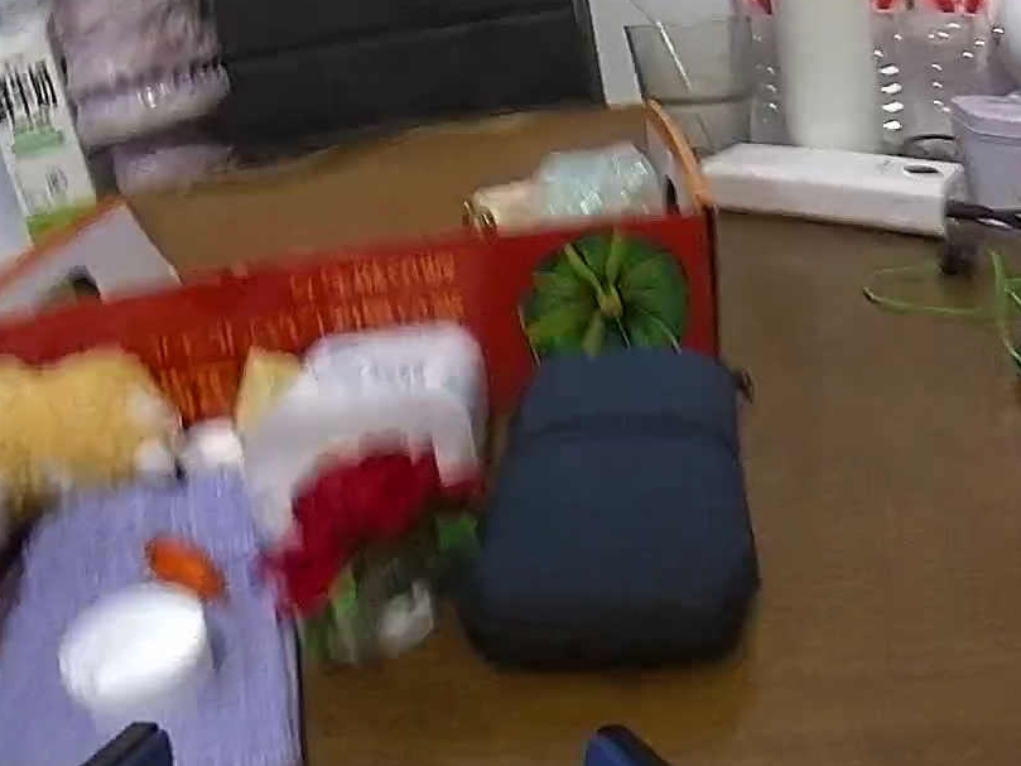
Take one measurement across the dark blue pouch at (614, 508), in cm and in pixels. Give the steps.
Actual size ≈ 6.8 cm
Opposite edges: (484, 514), (749, 502)
Apparent size = sqrt((749 - 484)^2 + (514 - 502)^2) = 265 px
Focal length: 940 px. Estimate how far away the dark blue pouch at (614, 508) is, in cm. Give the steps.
Depth = focal length * actual size / apparent size = 940 * 6.8 / 265 = 24.1 cm
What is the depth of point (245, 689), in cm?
23.6
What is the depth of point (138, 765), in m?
0.12
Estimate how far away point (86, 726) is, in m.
0.24
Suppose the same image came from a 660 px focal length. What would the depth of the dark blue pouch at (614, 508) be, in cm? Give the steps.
Depth = focal length * actual size / apparent size = 660 * 6.8 / 265 = 16.9 cm
